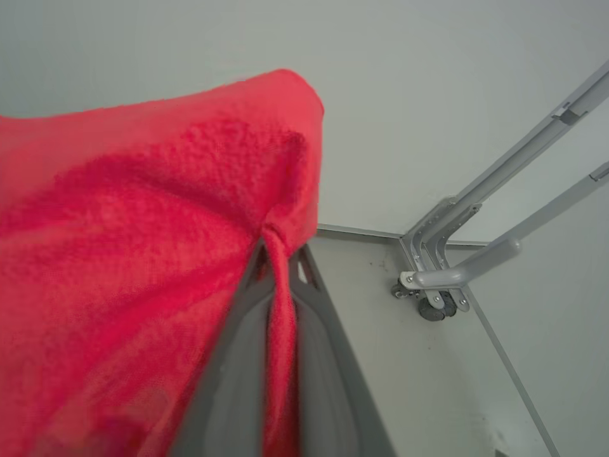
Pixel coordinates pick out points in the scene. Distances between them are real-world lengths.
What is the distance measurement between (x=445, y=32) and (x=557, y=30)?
20.1 centimetres

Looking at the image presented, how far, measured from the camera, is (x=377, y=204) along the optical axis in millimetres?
780

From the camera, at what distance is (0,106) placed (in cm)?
37.9

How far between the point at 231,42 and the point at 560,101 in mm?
644

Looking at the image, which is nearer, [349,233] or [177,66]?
[177,66]

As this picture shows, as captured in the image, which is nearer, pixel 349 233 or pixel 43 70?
pixel 43 70

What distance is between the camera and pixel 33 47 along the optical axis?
34.0 centimetres

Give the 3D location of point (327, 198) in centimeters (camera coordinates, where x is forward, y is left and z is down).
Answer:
(71.6, -5.1, -6.9)

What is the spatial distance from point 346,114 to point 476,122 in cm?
28.8

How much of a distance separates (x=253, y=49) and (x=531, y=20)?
43.2 centimetres

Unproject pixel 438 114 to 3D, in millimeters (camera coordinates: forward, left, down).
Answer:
(595, -252, -216)

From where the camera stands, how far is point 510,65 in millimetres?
542

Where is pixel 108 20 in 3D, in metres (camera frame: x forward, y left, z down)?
(0.343, 0.233, -0.248)

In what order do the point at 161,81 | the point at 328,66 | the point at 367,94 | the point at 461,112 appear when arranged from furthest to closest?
the point at 461,112
the point at 367,94
the point at 328,66
the point at 161,81

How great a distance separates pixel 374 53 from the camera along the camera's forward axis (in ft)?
1.535

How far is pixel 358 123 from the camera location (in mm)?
564

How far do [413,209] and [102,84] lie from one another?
726 mm

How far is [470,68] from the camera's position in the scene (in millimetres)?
531

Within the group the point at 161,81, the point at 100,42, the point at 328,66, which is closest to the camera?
the point at 100,42

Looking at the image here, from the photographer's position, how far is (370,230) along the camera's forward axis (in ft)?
2.861

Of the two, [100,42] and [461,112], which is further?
[461,112]

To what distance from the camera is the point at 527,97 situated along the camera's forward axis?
60.6 centimetres

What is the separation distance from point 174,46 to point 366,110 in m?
0.320
